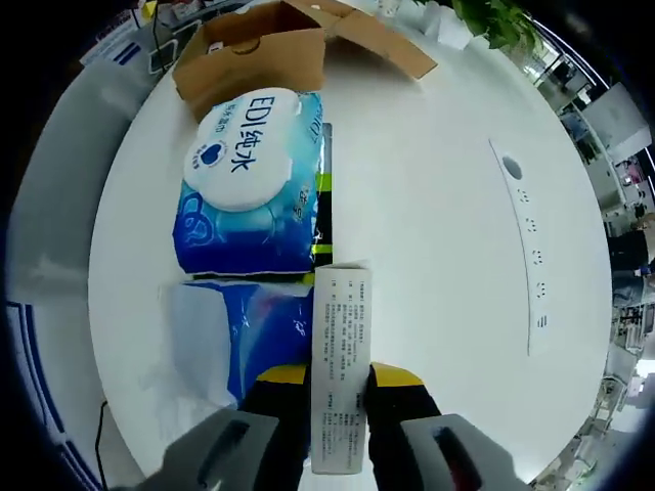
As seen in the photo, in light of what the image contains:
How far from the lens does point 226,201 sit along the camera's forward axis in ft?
0.320

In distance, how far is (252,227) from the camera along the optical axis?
0.107 meters

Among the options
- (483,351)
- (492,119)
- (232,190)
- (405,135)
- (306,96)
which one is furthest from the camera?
(492,119)

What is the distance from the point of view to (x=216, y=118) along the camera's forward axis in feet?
0.355

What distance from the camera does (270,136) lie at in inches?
4.22

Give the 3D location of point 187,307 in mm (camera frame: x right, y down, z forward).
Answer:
(-80, 23, 92)

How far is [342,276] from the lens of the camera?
0.354 feet

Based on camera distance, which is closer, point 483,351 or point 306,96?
point 306,96

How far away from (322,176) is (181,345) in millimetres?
162

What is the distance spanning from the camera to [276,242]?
0.115 meters

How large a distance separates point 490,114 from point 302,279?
39.2 centimetres

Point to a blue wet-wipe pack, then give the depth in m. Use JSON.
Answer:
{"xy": [252, 185], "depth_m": 0.100}

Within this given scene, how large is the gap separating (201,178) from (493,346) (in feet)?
0.917

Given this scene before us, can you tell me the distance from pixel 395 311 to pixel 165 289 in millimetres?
164

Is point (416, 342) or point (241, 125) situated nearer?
point (241, 125)

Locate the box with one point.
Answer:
(256, 46)

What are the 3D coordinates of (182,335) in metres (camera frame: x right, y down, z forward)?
(-0.083, 0.038, 0.088)

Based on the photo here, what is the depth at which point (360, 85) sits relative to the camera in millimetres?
205

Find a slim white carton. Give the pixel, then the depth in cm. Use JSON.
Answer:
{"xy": [338, 349], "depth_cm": 9.5}

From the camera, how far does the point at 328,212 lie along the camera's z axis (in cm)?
16.9
